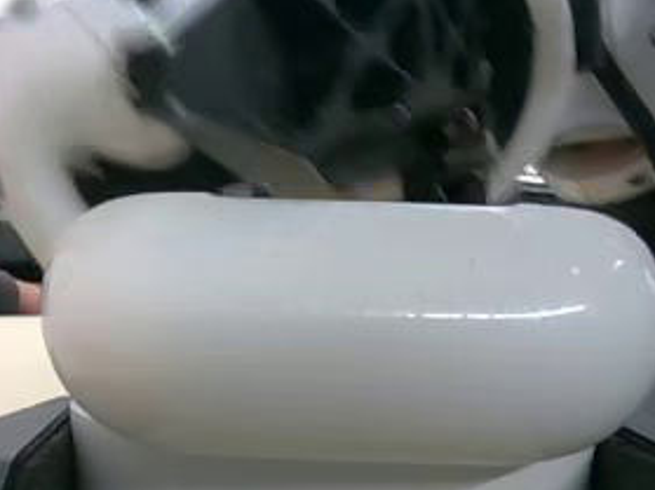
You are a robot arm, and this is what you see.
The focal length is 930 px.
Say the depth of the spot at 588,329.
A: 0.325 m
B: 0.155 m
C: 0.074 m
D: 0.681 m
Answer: C
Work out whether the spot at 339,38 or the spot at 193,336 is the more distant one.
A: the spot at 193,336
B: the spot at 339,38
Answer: B
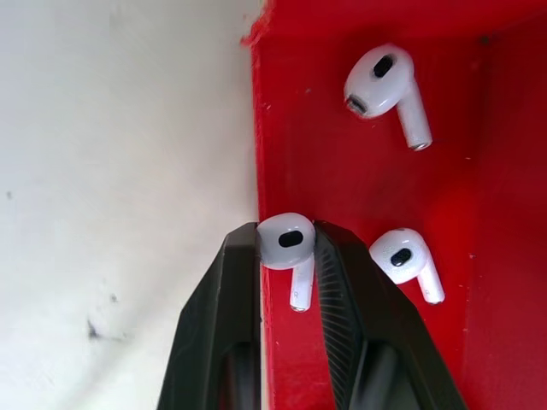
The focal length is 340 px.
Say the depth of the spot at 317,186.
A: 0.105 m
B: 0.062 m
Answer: A
